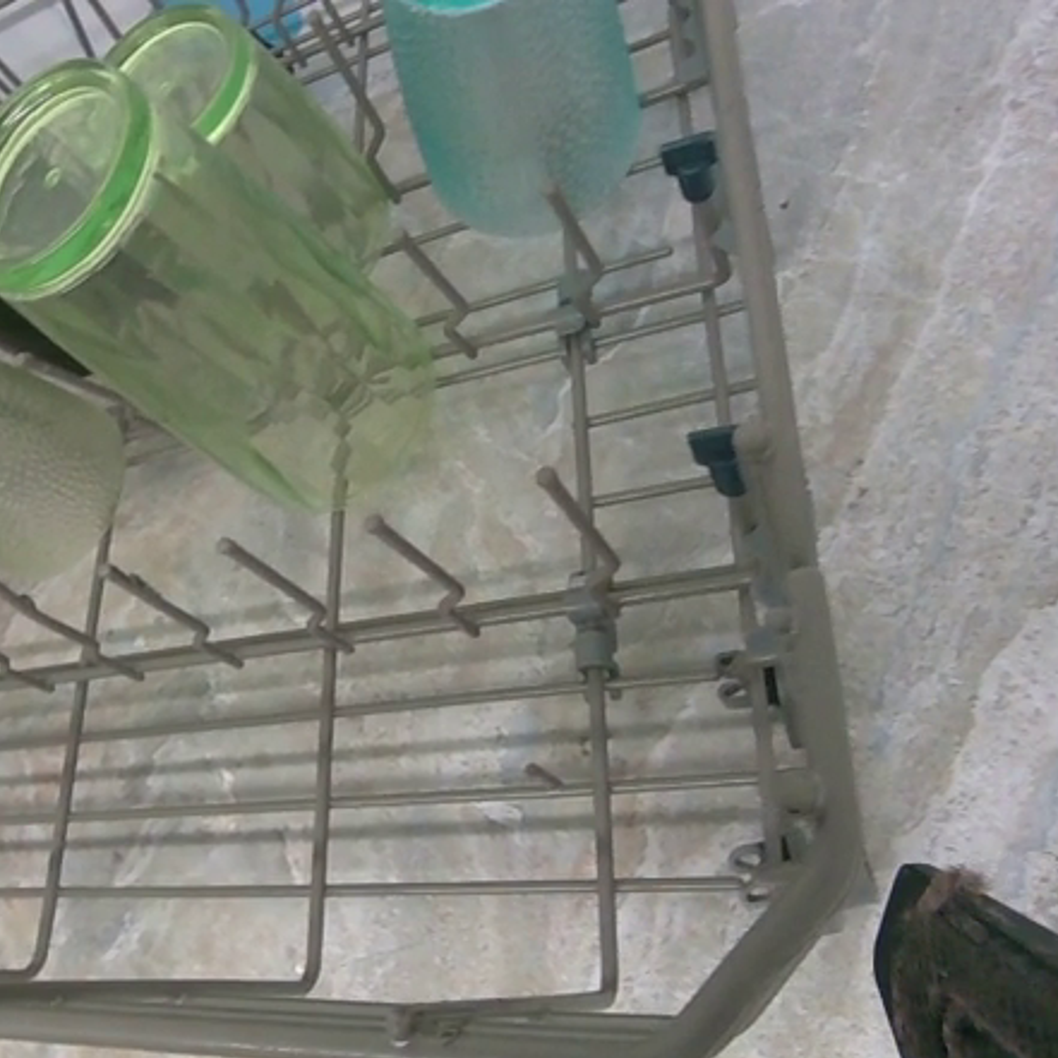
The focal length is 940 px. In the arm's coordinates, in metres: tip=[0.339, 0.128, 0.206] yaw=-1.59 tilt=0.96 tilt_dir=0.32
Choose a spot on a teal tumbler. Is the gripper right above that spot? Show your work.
Teal tumbler: at (514, 97)
Spot straight below the gripper: (726, 974)
Gap right in the picture ≈ -0.011 m
Gap up in the picture ≈ 0.230 m
Picture right, in the arm's axes = (cos(yaw), sin(yaw)) = (cos(-1.59), sin(-1.59)) = (-0.019, -1.000)
Picture up, in the arm's axes = (-sin(yaw), cos(yaw)) = (1.000, -0.019)
Move = gap right · picture right + gap up · picture up = -0.011 · (-0.019, -1.000) + 0.230 · (1.000, -0.019) = (0.230, 0.007) m
Target = tip + move = (0.339, 0.128) + (0.230, 0.007) = (0.569, 0.135) m
Distance to move = √(0.230² + 0.007²) = 0.230 m
Lined up (within 0.02 m)? 0.230 ≥ 0.02, so no
